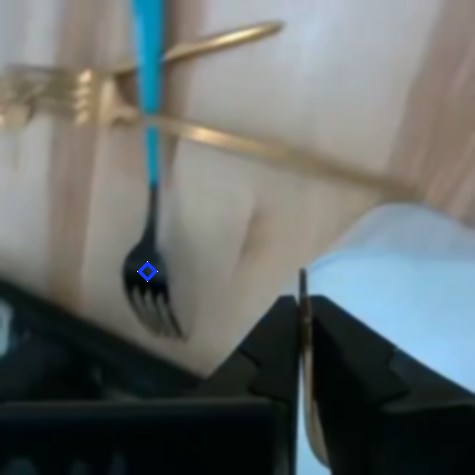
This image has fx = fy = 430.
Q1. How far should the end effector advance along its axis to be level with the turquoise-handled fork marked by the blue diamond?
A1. 9.7 cm along the approach axis.

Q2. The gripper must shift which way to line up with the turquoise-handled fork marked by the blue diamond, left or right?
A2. Confirmed: left.

